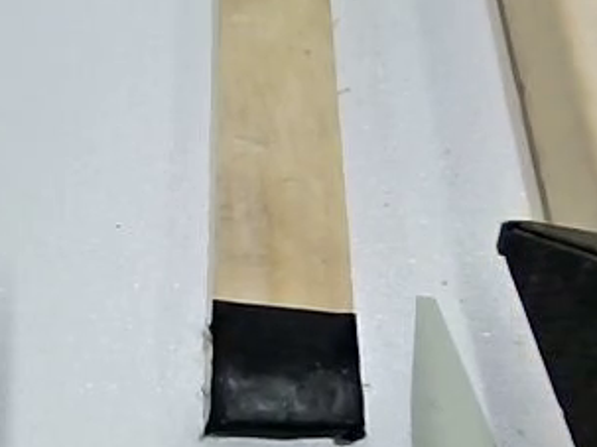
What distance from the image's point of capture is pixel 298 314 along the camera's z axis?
0.346ft

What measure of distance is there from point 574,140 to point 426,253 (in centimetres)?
3.7

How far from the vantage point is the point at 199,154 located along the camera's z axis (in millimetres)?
134

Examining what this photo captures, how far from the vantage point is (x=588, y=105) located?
125 millimetres

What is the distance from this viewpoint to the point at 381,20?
5.96 inches

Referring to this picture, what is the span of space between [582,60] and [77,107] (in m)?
0.110

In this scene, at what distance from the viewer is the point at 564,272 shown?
0.084 metres

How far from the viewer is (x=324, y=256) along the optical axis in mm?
111

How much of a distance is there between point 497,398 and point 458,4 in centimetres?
9.6

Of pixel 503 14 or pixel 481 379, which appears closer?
pixel 481 379

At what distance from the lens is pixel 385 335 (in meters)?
0.121

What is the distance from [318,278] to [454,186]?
1.78 inches

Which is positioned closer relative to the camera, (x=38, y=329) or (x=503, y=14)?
(x=38, y=329)

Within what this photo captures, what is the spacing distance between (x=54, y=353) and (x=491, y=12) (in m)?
0.131

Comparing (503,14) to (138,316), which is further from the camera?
(503,14)

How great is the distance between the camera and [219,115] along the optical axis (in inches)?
4.87

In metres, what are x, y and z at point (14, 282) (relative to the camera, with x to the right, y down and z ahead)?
(-0.059, 0.012, 0.119)

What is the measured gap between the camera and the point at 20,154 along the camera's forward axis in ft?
0.426

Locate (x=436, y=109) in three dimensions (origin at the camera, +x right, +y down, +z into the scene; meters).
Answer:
(0.032, -0.027, 0.143)

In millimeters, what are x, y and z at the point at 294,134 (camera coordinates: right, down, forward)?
(-1, -18, 122)

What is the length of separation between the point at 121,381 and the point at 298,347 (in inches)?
1.45
